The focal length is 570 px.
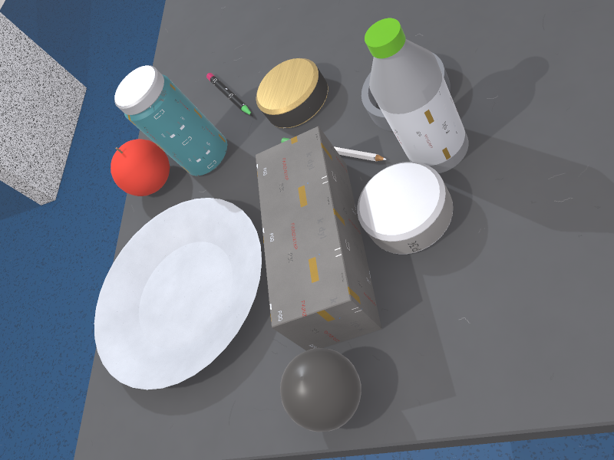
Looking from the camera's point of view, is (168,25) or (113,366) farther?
(168,25)

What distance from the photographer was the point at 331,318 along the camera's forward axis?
0.47 metres

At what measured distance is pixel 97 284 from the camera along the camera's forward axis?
1.89 meters

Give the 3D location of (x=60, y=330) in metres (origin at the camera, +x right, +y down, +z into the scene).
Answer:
(-0.812, 0.332, 1.862)

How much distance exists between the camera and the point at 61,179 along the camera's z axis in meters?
2.30

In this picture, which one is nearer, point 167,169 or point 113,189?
point 167,169

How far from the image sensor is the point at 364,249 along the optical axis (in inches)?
21.65

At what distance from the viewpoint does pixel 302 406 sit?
0.44m

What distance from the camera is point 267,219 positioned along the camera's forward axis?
534 mm

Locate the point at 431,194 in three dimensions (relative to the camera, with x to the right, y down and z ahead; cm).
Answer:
(11.1, -3.2, 50.5)

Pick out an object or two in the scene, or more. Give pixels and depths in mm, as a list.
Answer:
- bottle [414, 98]: 469 mm
- box [313, 244]: 494 mm
- can [405, 208]: 511 mm

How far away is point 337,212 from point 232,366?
0.19 m

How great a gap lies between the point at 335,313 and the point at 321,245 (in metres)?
0.06

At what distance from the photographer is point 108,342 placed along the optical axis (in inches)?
24.74

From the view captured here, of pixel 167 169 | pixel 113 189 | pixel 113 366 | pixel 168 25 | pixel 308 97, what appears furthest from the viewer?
pixel 113 189

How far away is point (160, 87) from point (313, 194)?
22.8 centimetres

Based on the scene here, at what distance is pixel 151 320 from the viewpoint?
634 mm

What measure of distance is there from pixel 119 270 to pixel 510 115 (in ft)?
1.54
